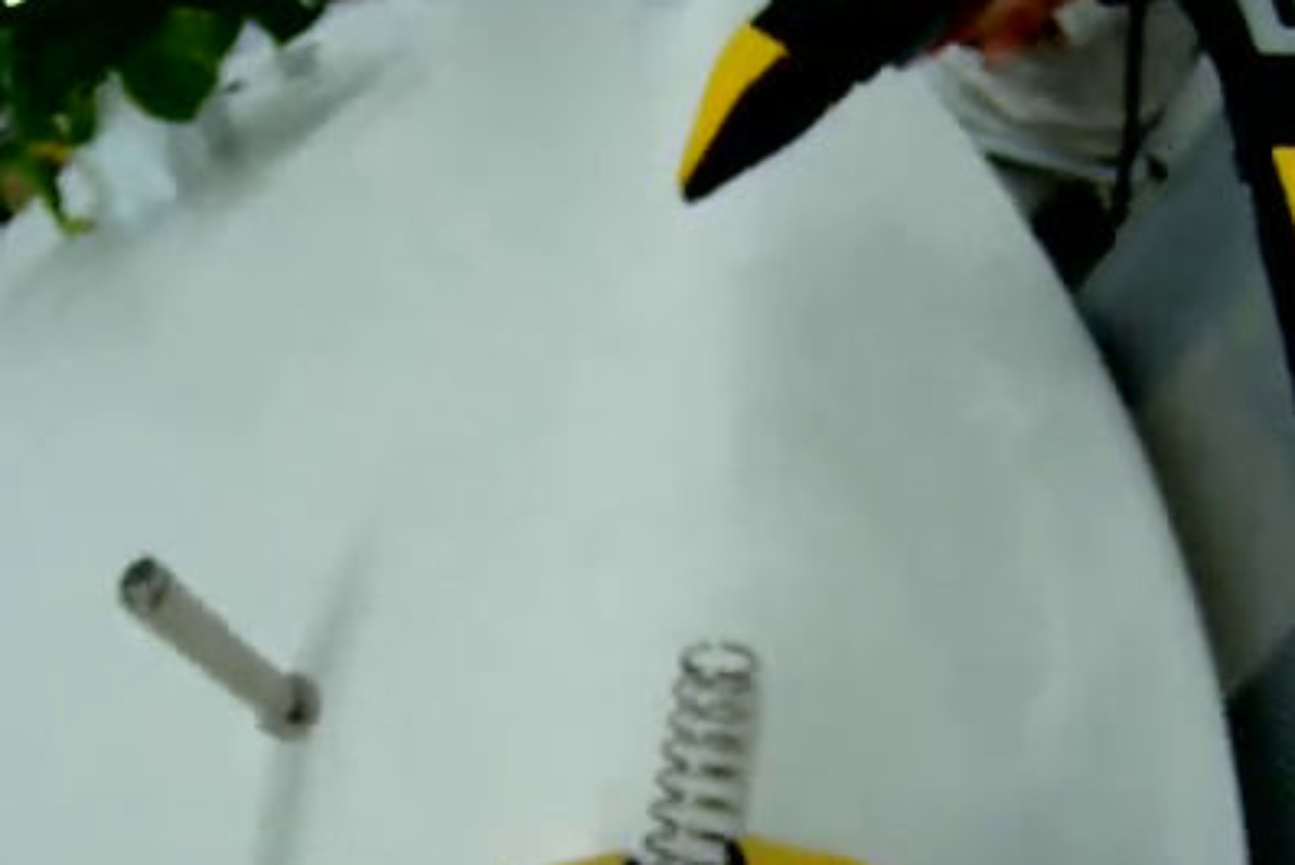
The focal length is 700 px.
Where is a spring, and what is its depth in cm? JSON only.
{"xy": [699, 811], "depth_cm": 12.4}
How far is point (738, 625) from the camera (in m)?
0.149
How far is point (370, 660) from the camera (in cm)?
15.0
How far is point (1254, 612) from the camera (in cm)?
13.4
